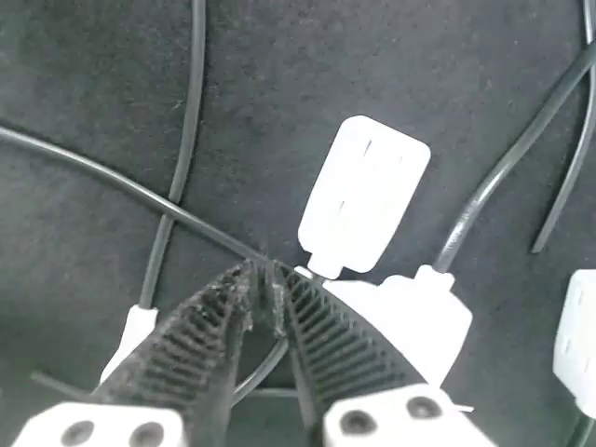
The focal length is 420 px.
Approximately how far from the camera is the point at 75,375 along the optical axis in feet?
0.577

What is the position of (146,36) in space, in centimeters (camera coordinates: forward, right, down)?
(15.1, -5.2, -6.4)

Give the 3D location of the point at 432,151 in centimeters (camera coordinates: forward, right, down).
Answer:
(16.0, 5.3, -2.5)

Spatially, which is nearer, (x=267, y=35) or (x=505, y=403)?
(x=267, y=35)

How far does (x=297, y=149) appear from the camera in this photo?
0.159m

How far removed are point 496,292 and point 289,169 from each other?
97 millimetres

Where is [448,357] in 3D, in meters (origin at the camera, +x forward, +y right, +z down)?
(0.163, 0.060, 0.054)

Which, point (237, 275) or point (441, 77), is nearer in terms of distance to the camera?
point (237, 275)

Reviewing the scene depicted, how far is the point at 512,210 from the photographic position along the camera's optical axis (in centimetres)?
16.5

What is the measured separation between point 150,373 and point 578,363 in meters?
0.159

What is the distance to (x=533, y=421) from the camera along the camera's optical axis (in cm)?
18.3

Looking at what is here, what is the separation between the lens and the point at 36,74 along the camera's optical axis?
153 millimetres

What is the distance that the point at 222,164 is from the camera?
0.160m

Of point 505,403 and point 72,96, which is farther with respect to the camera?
point 505,403

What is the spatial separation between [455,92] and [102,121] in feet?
0.426

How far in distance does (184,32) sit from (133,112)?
0.034 m

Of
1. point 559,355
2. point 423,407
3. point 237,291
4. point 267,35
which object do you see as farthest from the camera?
point 559,355

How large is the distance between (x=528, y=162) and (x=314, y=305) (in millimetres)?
107

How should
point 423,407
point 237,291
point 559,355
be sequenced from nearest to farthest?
point 423,407 → point 237,291 → point 559,355

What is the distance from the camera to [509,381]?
7.05 inches

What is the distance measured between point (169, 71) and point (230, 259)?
2.88 inches

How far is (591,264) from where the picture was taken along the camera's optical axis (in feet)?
0.554

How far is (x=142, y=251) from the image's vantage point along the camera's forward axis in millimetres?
166
